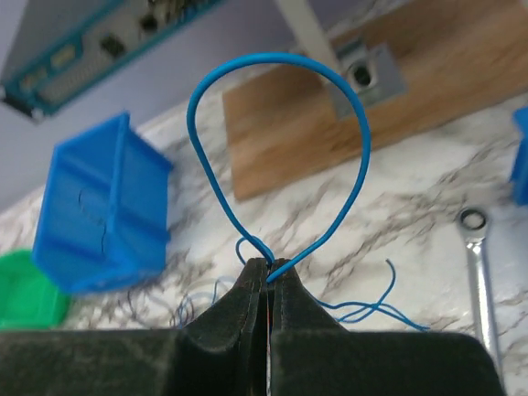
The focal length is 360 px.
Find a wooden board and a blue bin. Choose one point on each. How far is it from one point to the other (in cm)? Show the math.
Wooden board: at (466, 54), depth ≈ 45.5 cm
Blue bin: at (78, 221), depth ≈ 56.2 cm
Difference in the image plane ≈ 59.8 cm
Depth difference = 56.2 - 45.5 = 10.7 cm
Straight-line distance = sqrt(difference in the image plane^2 + depth difference^2) = sqrt(59.8^2 + 10.7^2) = 60.7 cm
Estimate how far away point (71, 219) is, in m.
0.553
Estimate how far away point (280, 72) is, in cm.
57.7
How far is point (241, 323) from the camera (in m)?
0.082
